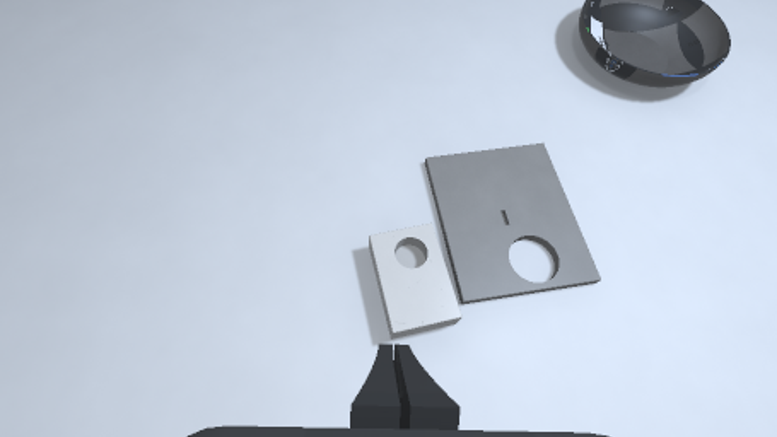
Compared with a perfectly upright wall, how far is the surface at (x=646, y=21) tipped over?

Around 60°

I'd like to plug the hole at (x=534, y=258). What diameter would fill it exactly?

Around 42 millimeters

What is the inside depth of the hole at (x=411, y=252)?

Around 17 millimeters

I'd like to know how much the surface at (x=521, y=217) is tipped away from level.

Around 0°

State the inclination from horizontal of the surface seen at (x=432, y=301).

Around 0°

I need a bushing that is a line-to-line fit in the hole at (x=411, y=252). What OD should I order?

Around 27 millimeters

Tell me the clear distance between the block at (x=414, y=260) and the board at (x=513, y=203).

Around 10 millimeters

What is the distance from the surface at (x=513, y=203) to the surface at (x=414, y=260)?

Around 107 millimeters

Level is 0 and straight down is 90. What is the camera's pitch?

Around 64°

